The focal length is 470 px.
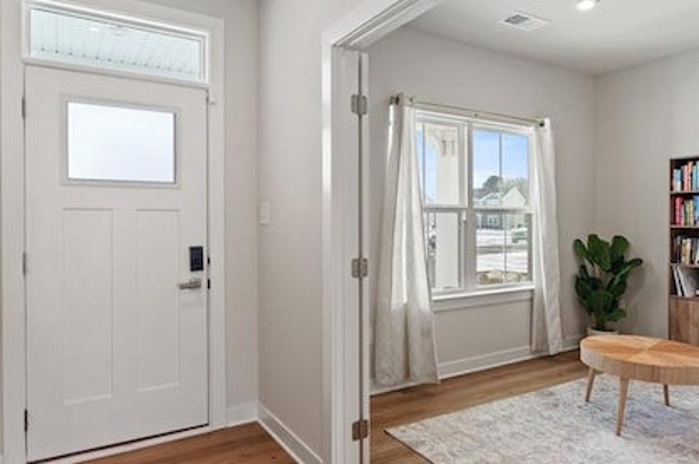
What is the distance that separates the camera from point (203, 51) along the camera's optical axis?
115 inches

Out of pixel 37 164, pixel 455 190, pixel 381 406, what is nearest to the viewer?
pixel 37 164

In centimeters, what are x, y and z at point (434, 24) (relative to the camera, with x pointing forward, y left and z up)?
(359, -67, 163)

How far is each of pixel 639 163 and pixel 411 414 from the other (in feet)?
10.9

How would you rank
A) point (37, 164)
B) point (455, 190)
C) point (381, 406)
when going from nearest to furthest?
point (37, 164), point (381, 406), point (455, 190)

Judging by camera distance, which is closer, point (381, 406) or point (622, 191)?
point (381, 406)

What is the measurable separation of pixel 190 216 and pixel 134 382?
101 centimetres

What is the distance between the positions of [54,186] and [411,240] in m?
2.34

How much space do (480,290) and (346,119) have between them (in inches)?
97.0

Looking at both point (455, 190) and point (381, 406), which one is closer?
point (381, 406)

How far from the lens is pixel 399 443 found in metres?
2.79

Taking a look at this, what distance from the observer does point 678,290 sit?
164 inches

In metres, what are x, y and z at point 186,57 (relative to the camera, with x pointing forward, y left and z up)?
(2.88, 1.02, 1.09)

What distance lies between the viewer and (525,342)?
442 centimetres

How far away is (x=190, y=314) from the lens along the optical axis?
2884 millimetres

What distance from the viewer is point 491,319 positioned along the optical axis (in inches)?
165

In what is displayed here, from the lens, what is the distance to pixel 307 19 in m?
2.47

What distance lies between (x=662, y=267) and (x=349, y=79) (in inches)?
147

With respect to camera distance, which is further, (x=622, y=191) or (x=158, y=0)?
(x=622, y=191)

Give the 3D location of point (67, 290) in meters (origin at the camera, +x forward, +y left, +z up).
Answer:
(2.56, 1.53, -0.31)

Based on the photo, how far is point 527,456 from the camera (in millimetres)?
2615

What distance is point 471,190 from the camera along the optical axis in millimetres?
4095

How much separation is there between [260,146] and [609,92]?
12.4 feet
